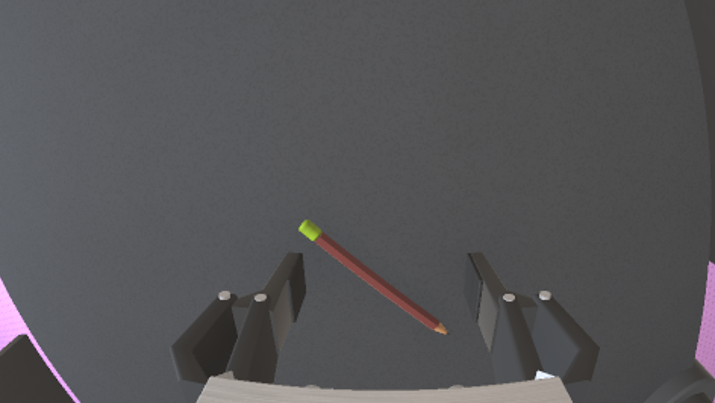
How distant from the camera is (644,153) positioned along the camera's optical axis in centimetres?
15.9

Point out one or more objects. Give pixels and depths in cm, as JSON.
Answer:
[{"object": "pencil", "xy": [370, 276], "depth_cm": 18.3}]

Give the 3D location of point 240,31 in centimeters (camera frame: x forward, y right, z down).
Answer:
(15.7, -5.5, -7.8)

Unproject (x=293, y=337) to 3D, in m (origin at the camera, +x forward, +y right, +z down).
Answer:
(0.207, -0.038, 0.078)

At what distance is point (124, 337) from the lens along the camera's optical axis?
223 mm

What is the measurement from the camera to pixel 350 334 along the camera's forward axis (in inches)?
8.00

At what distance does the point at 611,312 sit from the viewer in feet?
0.63

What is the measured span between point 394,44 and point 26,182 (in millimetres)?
257

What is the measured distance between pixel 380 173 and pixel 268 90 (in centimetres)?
6.5

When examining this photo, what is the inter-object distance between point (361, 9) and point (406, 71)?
3.5 cm

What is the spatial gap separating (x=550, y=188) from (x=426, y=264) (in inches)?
2.88

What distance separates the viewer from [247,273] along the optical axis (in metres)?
0.20

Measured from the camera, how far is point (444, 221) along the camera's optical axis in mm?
178

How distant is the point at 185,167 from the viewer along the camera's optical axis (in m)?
0.18

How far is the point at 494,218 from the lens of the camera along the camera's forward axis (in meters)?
0.18
